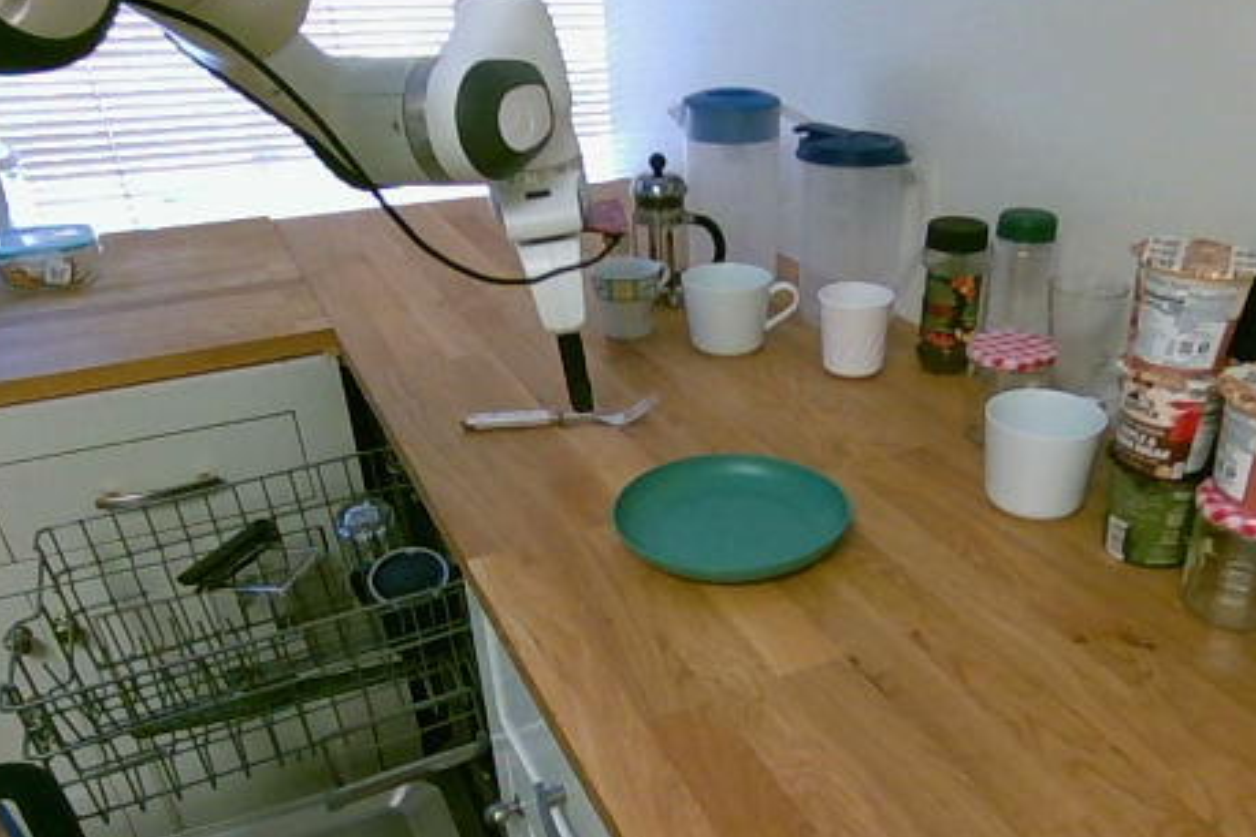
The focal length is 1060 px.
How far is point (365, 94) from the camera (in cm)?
79.3
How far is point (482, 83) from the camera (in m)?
0.771
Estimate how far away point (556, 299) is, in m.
0.884
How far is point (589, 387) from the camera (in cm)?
98.2
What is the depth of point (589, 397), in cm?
99.1
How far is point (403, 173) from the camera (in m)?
0.820
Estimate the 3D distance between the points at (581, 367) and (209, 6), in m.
0.432
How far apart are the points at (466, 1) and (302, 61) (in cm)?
13.8
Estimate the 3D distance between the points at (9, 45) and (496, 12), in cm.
44.2
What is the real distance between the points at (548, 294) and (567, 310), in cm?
2.0
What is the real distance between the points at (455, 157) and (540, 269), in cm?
11.3
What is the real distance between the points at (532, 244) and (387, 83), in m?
0.156
